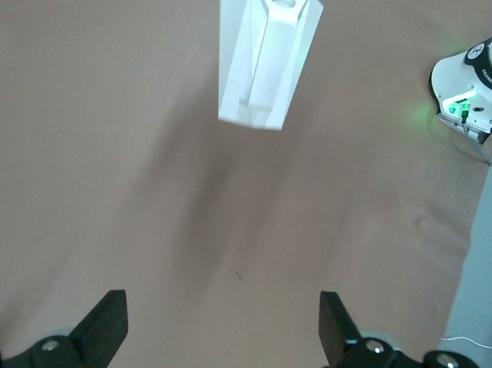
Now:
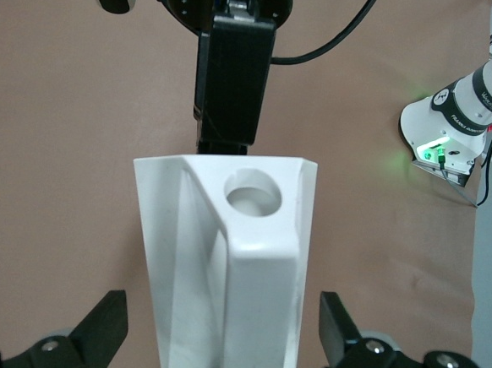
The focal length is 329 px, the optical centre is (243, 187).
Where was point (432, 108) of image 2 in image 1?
[465, 62]
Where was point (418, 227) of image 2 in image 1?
[430, 174]
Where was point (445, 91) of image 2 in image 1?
[481, 46]
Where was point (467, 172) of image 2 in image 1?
[488, 131]
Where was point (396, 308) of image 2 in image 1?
[398, 240]
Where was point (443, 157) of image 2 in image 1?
[466, 112]
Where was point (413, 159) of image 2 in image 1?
[438, 112]
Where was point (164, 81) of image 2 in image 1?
[216, 11]
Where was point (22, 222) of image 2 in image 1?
[90, 122]
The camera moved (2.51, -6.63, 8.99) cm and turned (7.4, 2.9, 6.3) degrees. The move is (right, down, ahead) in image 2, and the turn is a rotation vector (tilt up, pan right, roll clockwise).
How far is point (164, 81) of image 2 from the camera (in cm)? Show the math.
In image 1: (216, 11)
Lens distortion: small
Without the rotation = (216, 11) rotated by (-7.4, -2.9, -6.3) degrees = (185, 66)
Shift in x = 185 − 164 = 21 px
Pixels from centre = 185 − 243 = -58 px
Depth = (focal length × move right − pixels from centre × move ahead) ÷ shift = (329 × 2.51 − (-58) × 8.99) ÷ 21 = (825.79 − (-521.42)) ÷ 21 = 1347.21 ÷ 21 = 64.2 cm
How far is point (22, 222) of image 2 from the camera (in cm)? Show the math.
In image 1: (90, 122)
Lens distortion: small
Without the rotation = (90, 122) rotated by (-7.4, -2.9, -6.3) degrees = (68, 182)
Shift in x = 68 − 22 = 46 px
Pixels from centre = 68 − 243 = -175 px
Depth = (focal length × move right − pixels from centre × move ahead) ÷ shift = (329 × 2.51 − (-175) × 8.99) ÷ 46 = (825.79 − (-1573.25)) ÷ 46 = 2399.04 ÷ 46 = 52.2 cm
